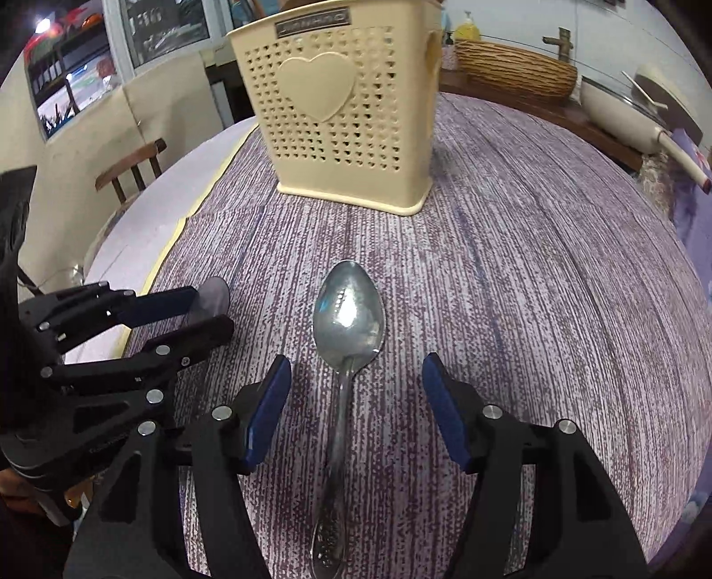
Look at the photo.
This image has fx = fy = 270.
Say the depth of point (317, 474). 9.9 cm
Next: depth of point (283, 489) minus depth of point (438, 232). -8.6 cm
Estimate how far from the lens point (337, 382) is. 12.4 cm
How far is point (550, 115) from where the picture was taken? 42.1 cm
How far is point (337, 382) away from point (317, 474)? 4.5 cm
